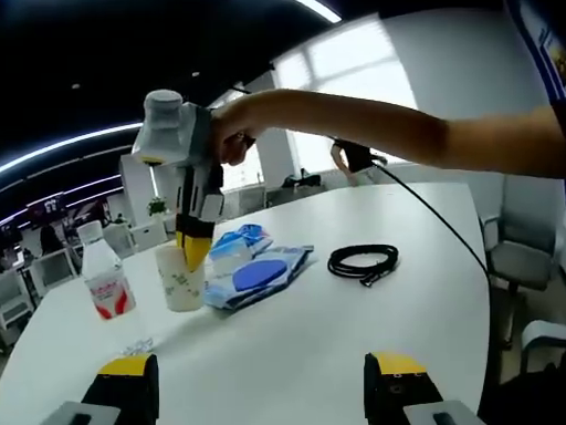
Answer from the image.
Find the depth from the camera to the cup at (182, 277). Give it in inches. 10.4 in from the camera.
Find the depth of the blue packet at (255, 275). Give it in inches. 15.8 in from the camera.
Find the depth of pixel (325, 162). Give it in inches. 111.6 in from the camera.
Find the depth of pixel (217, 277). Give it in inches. 16.6 in from the camera.
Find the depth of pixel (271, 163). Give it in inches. 134.9 in from the camera.
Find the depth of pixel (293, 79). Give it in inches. 111.2 in from the camera.
